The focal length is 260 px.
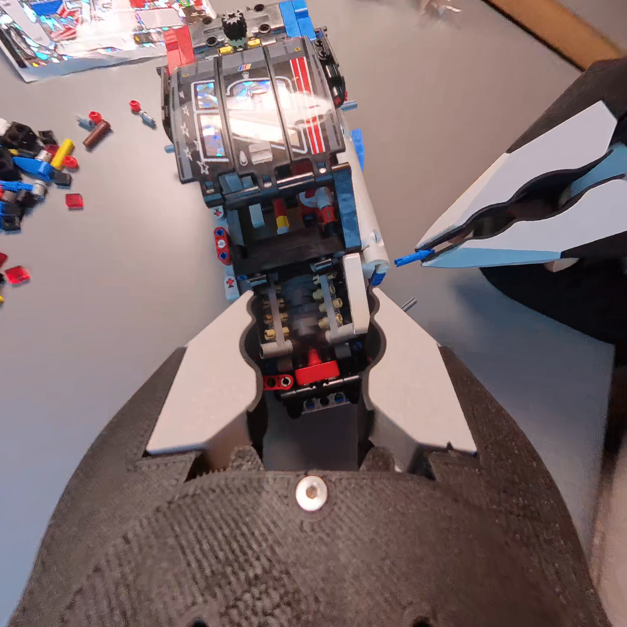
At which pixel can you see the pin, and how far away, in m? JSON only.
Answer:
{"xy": [409, 258], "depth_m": 0.158}

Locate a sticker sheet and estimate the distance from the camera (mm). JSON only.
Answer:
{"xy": [85, 30], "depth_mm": 196}

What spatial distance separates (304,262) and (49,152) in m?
0.193

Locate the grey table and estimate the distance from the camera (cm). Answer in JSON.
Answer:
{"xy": [102, 305], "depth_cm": 15.7}

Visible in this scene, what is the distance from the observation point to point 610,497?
7.17 inches

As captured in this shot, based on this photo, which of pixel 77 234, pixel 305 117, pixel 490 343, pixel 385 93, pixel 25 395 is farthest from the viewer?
pixel 385 93

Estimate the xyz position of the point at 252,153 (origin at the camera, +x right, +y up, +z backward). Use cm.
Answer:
(-2.6, 6.8, -11.2)

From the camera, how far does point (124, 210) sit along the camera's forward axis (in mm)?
175

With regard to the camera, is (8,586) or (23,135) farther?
(23,135)

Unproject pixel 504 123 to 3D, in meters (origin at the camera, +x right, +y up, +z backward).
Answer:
(0.215, 0.214, -0.297)

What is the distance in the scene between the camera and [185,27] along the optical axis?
0.150 m

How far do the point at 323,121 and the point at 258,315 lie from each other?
0.092m

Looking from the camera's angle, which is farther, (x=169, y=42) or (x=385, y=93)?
(x=385, y=93)

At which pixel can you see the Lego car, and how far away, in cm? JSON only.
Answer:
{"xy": [268, 163], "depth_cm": 11.2}

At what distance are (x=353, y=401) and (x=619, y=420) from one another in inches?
9.53

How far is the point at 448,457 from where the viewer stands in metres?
0.060

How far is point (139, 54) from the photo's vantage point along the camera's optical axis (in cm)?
20.8

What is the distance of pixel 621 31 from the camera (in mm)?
357

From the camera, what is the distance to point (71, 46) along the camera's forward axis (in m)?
0.191

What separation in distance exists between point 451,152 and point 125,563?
34.4 cm

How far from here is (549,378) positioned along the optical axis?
8.35 inches
